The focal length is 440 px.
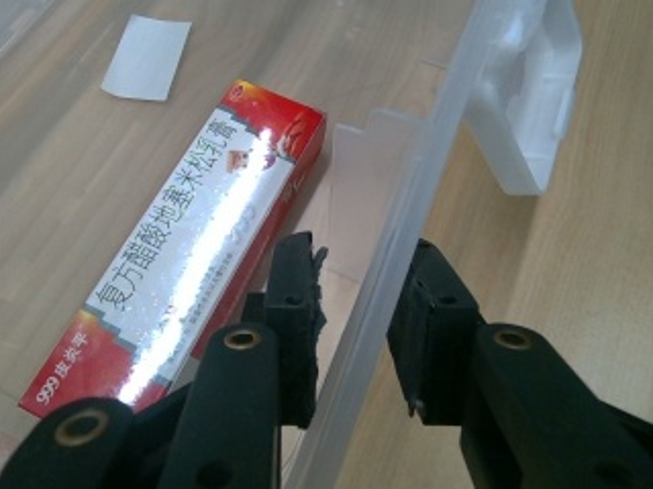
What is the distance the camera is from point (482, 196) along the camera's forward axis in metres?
0.201

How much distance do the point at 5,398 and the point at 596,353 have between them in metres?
0.228

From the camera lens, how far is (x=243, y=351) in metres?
0.069

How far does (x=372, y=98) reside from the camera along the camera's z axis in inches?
8.63

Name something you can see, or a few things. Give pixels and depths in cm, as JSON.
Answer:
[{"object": "red-and-white carton", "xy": [198, 245], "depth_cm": 16.7}]

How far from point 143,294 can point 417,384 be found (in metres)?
0.116

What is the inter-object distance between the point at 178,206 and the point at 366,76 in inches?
4.61

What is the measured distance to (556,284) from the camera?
18.6 centimetres

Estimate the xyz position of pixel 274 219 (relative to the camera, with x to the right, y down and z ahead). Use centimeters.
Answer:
(-2.2, -1.0, 18.1)

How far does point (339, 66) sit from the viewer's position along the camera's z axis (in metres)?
0.226

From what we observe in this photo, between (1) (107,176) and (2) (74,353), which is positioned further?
(1) (107,176)

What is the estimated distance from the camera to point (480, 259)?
0.621 feet

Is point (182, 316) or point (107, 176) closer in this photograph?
point (182, 316)

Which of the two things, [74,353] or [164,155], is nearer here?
[74,353]

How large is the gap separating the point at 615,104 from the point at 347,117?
0.133 metres

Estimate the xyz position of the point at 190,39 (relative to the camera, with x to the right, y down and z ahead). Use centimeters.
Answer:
(-7.2, -10.8, 23.0)

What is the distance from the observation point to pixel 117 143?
20.4 cm

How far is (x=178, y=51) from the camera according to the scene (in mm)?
226
